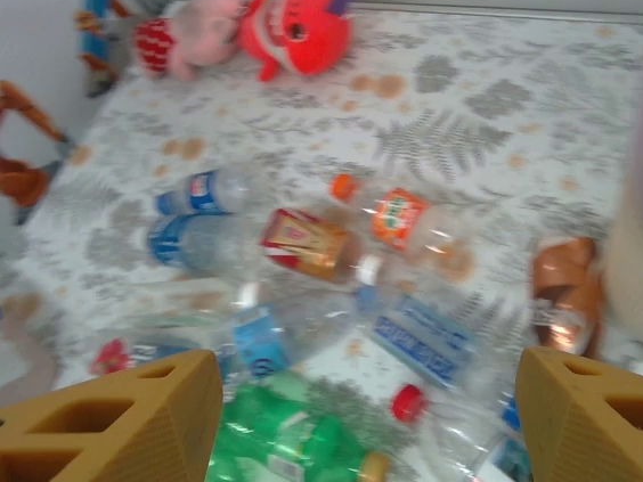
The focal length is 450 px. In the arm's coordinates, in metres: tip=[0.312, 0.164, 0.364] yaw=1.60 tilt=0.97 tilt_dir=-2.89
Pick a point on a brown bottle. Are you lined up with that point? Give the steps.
Brown bottle: at (564, 294)
Going straight down, the gripper lands at: (487, 423)
Offset right in the picture ≈ 0.075 m
Offset up in the picture ≈ 0.091 m
Picture right, in the arm's axes = (cos(yaw), sin(yaw)) = (cos(1.60), sin(1.60)) = (-0.029, 1.000)
Picture up, in the arm's axes = (-sin(yaw), cos(yaw)) = (-1.000, -0.029)
Move = offset right * picture right + offset up * picture up = 0.075 * (-0.029, 1.000) + 0.091 * (-1.000, -0.029) = (-0.093, 0.072) m
Goal = tip + move = (0.312, 0.164) + (-0.093, 0.072) = (0.219, 0.236) m
Length of the move = sqrt((-0.093)^2 + 0.072^2) = 0.118 m
Lined up (within 0.02 m)? 0.118 >= 0.02, so no
